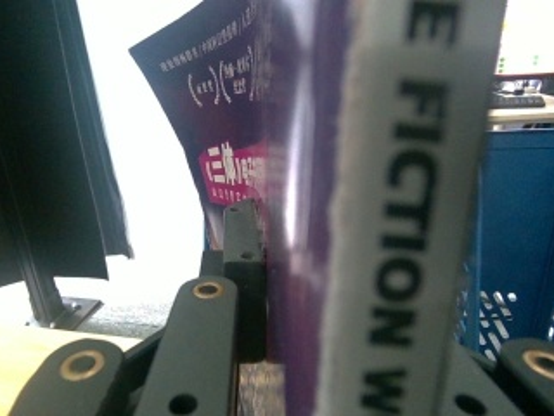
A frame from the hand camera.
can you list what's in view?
a purple book, dark gripper fingers, a dark panel on a stand, a keyboard and a blue thing with holes in it.

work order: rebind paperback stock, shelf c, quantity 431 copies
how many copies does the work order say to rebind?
431 copies

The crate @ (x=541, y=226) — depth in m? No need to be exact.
0.3 m

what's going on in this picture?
a robot gripper is up close to a purple book with a light label on its spine, with a dark screen-like panel on the left and something blue with holes on the right.

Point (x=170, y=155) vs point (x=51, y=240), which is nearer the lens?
Point (x=51, y=240)

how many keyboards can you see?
there's one keyboard, partly in view at the right edge.

